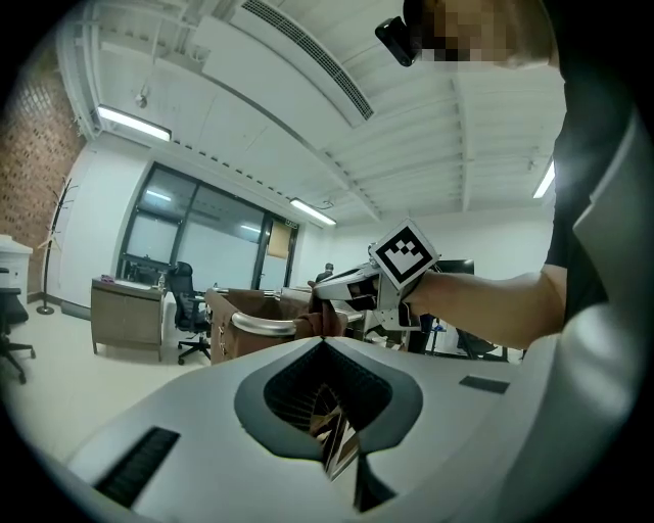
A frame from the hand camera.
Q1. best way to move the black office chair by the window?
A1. Roll it on its casters

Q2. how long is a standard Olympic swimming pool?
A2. An Olympic swimming pool is 50 metres long.

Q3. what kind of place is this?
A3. An office-like indoor room

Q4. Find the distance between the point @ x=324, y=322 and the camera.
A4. 0.25 m

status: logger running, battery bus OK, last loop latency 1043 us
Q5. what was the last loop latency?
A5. 1043 us

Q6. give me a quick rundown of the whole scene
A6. A person is reaching in from the right, holding a handheld device with a black-and-white square marker on it. Behind them is a bright room with a white ceiling, strip lights, a cabinet, black office chairs and large dark-framed windows. The pale body and dark opening of the gripper fill the foreground.

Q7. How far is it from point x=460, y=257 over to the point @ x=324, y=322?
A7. 3.51 m

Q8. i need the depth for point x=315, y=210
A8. 2.88 m

